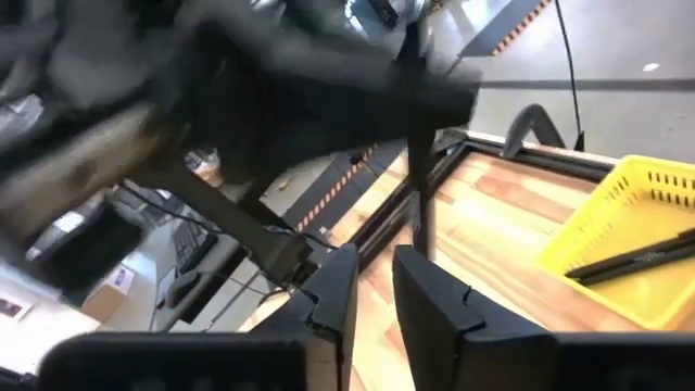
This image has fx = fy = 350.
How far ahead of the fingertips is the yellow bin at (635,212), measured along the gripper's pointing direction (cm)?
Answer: About 24.9 centimeters
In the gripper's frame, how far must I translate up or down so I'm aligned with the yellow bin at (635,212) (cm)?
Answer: 8.9 centimeters down
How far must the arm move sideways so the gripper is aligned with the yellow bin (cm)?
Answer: 30.1 centimeters to the right
